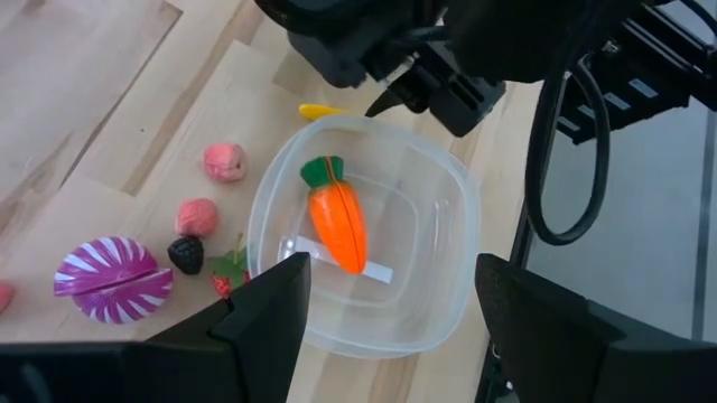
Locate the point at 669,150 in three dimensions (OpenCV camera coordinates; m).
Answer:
(1.577, -0.277, 1.838)

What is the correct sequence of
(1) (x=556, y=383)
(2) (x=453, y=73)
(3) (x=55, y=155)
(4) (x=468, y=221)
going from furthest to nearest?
1. (4) (x=468, y=221)
2. (3) (x=55, y=155)
3. (2) (x=453, y=73)
4. (1) (x=556, y=383)

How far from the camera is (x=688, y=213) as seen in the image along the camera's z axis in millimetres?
1791

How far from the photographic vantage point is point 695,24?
51.4cm

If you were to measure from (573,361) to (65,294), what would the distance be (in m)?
0.25

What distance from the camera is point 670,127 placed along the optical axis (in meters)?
1.88

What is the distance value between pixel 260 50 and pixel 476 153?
22.8 centimetres

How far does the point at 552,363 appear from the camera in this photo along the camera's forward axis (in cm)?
7.1

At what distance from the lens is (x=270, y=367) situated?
0.239 ft

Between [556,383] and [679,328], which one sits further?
[679,328]

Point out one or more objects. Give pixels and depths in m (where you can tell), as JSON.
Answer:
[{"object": "clear tupperware", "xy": [448, 275]}, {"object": "orange carrot", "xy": [338, 222], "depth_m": 0.266}, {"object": "dark berry", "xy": [186, 254], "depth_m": 0.249}]

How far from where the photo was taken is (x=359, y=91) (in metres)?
0.34

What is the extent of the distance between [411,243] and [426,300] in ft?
0.17

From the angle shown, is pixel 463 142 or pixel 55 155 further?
pixel 463 142

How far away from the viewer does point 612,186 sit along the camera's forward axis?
1652 millimetres

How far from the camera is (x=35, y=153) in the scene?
246 millimetres

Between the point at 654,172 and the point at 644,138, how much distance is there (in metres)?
0.18

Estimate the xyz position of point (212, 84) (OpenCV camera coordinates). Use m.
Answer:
(-0.122, -0.098, 0.295)
